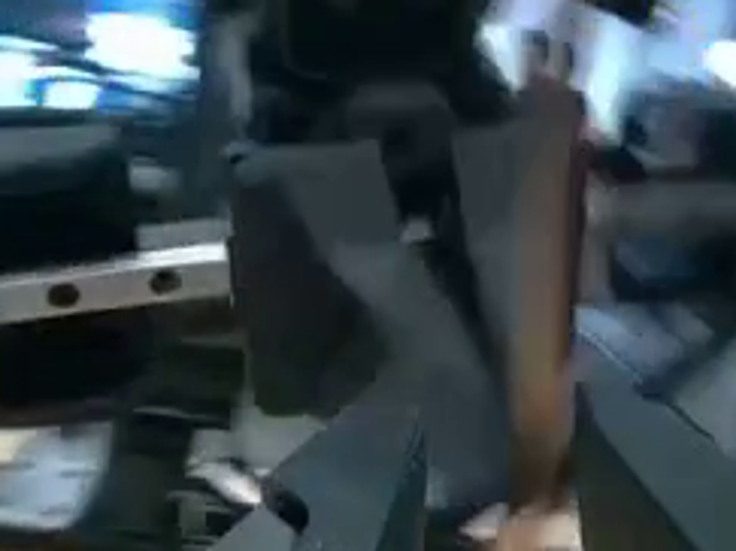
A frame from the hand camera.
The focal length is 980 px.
Operator: Say the depth of the spot at pixel (x=137, y=261). (Unit: millimeters)
Robot: Somewhere near 211 mm.
Operator: How far does the spot at pixel (x=77, y=522) lie from the point of view of this shot? (Unit: millimeters)
Robot: The camera is 551 mm from the spot at pixel (x=77, y=522).
Operator: What's farther from the viewpoint: the spot at pixel (x=43, y=86) or the spot at pixel (x=31, y=404)?
Robot: The spot at pixel (x=43, y=86) lies farther out.
Operator: Q: distance between the spot at pixel (x=349, y=37) and the spot at pixel (x=77, y=522)? (Unit: millimeters)
Robot: Estimated: 418 mm.
Operator: Find the distance between the spot at pixel (x=116, y=543) and the spot at pixel (x=31, y=404). (Unit: millimeters)
Robot: My estimate is 355 mm.
Operator: Which of the two, the spot at pixel (x=116, y=543) or the spot at pixel (x=155, y=301), is further from the camera?
Robot: Looks like the spot at pixel (x=116, y=543).
Operator: What's the camera depth reading for the spot at pixel (x=349, y=37)? (Unit: millimeters)
Robot: That's 211 mm.
Operator: If I drew a straight line from the spot at pixel (x=137, y=261) to the spot at pixel (x=43, y=86), how long would it be? (Unit: millimeters)
Robot: Estimated: 1155 mm.
